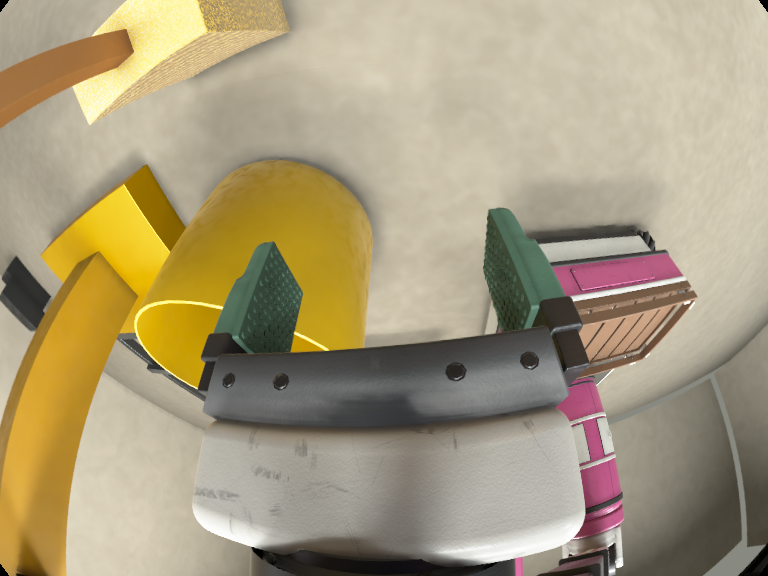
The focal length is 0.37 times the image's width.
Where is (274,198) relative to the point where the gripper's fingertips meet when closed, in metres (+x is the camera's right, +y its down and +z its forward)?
(-0.179, -0.131, 0.298)

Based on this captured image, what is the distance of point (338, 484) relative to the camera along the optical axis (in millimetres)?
48

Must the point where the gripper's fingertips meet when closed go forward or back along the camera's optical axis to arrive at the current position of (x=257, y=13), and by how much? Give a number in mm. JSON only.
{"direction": "forward", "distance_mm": 93}

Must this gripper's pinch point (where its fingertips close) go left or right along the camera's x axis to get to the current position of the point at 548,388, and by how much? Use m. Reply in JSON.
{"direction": "right", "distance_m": 0.037}

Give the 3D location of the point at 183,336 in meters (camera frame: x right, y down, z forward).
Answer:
(-0.451, 0.109, 0.524)

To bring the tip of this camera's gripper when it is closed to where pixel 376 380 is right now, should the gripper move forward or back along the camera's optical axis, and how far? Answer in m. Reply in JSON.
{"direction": "back", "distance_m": 0.067}

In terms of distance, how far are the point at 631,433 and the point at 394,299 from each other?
20.500ft

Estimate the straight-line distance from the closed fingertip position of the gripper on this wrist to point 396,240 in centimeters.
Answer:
58.3

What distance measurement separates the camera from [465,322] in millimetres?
978

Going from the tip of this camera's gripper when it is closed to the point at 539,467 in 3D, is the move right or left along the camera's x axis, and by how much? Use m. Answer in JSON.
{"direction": "right", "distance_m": 0.031}

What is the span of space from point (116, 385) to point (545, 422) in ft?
11.703

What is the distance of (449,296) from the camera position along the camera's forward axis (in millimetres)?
868

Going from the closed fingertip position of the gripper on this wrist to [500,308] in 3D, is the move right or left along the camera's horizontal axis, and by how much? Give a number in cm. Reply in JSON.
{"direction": "right", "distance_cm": 4.8}

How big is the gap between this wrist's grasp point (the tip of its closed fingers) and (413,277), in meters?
0.679

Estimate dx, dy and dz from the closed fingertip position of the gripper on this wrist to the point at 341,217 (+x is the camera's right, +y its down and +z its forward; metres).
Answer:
(-0.077, -0.113, 0.375)

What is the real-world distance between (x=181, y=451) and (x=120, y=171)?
12.212 feet

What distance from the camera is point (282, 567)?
0.035 metres

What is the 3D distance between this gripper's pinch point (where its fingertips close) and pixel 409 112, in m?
0.461

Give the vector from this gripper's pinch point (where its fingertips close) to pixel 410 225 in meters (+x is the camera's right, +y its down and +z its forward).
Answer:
(0.064, -0.134, 0.538)

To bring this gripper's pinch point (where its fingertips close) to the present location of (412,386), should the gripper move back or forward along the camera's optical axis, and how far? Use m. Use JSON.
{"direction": "back", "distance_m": 0.070}
